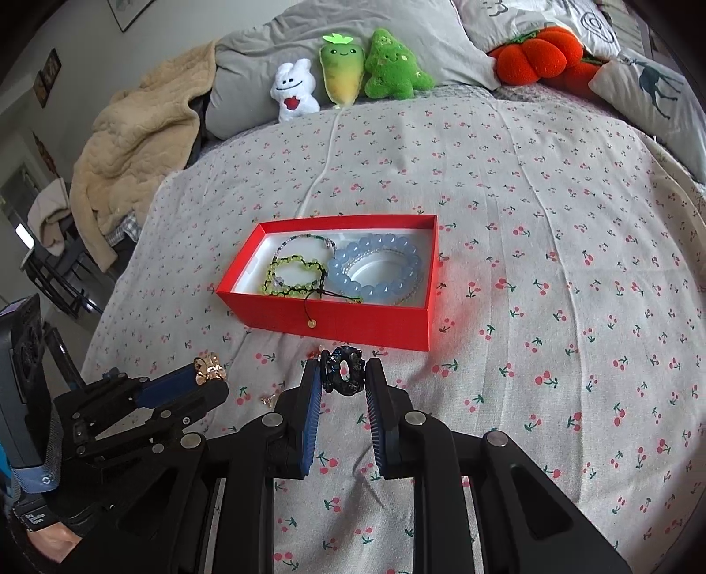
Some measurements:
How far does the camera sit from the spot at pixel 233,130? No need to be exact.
~74 centimetres

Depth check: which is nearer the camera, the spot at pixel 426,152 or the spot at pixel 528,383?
the spot at pixel 528,383

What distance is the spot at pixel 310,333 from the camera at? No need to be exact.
~23 centimetres

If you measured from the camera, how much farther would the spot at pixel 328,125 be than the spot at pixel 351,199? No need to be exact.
~11 centimetres

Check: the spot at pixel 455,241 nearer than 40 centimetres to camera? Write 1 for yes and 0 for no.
1

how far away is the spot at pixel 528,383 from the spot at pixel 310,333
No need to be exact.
~18 centimetres

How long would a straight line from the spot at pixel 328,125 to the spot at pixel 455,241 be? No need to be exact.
~35 centimetres

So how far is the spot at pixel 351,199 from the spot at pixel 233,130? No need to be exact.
~73 centimetres

